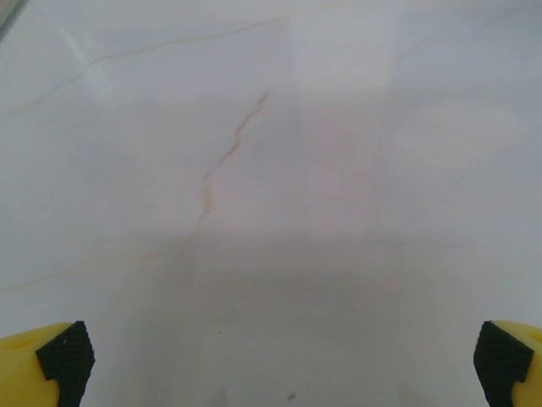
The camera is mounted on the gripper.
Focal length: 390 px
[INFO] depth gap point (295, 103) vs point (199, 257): 41 mm
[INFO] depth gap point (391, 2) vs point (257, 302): 90 mm
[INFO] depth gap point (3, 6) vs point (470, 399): 244 mm
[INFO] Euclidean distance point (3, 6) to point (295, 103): 350 mm
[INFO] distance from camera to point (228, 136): 212 mm
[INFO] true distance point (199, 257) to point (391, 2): 207 mm
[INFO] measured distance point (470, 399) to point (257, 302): 84 mm
